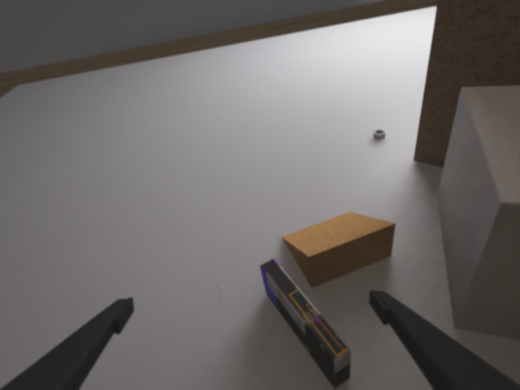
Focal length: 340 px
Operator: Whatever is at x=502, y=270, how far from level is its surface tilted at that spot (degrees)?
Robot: around 90 degrees
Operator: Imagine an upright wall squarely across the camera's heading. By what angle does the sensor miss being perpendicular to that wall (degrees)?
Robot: around 53 degrees
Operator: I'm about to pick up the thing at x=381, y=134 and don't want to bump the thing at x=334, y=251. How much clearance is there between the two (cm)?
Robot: around 9.9 centimeters
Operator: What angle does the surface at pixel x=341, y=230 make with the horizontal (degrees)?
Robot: around 30 degrees
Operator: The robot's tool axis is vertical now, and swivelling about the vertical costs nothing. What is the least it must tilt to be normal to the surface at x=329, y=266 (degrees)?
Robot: around 90 degrees
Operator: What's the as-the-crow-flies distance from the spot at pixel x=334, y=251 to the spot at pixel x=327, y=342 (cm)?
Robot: around 5.1 centimeters
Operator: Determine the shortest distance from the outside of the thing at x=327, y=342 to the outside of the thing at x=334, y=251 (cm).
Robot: around 1.4 centimeters
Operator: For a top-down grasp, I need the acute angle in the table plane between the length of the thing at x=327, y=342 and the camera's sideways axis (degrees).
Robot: around 61 degrees
